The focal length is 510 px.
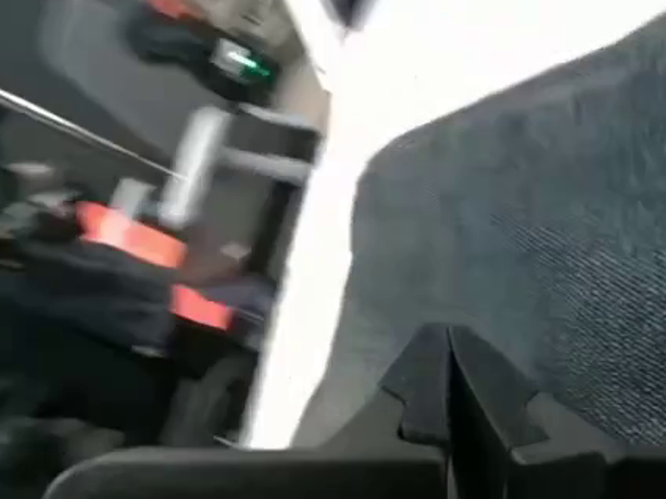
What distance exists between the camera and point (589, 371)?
113 millimetres

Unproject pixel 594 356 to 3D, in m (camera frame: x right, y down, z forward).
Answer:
(0.062, 0.026, 0.114)

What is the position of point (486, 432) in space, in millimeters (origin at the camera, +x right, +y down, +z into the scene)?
(21, 25, 68)

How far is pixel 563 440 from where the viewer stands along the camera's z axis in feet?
0.186

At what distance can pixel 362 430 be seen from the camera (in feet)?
0.202

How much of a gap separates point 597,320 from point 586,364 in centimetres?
1.1

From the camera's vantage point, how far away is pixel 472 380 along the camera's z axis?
76mm

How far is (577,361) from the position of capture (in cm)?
11.6

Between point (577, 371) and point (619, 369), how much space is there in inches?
0.41

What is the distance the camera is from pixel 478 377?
2.99 inches

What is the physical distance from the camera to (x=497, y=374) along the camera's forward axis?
0.076m

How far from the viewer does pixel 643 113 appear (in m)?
0.120

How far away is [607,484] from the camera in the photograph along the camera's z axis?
3.7 cm

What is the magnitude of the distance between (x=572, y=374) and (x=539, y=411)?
6.2 cm

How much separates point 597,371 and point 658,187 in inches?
1.82

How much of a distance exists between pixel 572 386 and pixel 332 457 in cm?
10.1

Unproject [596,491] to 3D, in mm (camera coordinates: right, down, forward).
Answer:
(21, 20, 38)
